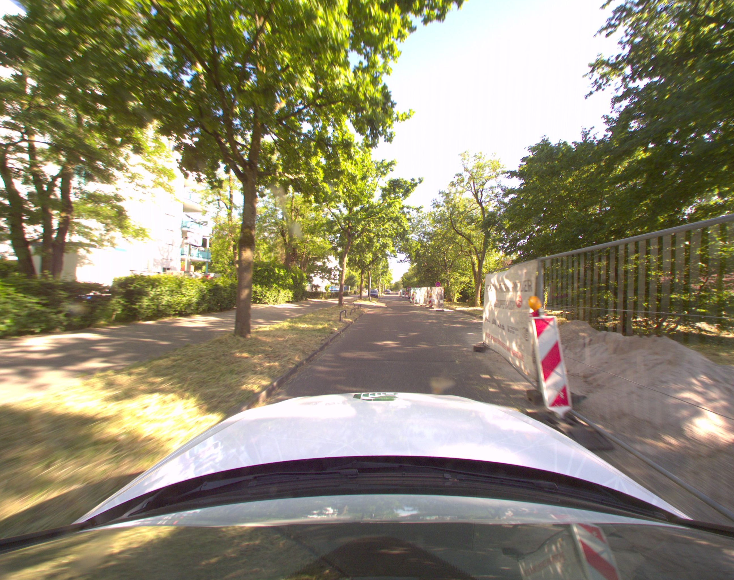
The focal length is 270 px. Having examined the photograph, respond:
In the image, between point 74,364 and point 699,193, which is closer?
point 74,364

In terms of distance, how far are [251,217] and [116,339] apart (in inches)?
167

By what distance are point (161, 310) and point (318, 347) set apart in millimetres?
6750

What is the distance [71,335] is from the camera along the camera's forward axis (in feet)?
21.9

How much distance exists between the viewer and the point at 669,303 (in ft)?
30.7

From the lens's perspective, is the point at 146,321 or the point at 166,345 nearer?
the point at 166,345

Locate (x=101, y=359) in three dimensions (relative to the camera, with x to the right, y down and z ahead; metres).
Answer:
(-4.86, 1.26, 4.93)

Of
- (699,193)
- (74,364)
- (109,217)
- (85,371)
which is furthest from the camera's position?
(109,217)

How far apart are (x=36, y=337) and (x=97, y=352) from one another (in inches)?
94.3

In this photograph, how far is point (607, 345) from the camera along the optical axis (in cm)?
531

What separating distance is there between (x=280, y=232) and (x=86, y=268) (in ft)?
41.9

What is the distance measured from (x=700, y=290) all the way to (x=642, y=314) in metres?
2.00

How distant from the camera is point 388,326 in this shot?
37.8ft

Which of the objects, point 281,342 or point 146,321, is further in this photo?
point 146,321

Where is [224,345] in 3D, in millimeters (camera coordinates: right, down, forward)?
(-3126, 1202, 5835)

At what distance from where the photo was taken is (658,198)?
7614 mm

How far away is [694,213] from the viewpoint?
721 centimetres

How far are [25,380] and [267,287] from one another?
2029cm

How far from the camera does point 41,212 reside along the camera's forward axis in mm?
9721

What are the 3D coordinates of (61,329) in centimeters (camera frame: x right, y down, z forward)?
(-796, 104, 703)

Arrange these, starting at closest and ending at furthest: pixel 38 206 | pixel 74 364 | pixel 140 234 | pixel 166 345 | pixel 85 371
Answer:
1. pixel 85 371
2. pixel 74 364
3. pixel 166 345
4. pixel 38 206
5. pixel 140 234

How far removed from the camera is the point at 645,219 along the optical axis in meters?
8.22

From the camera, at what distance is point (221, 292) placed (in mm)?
12887
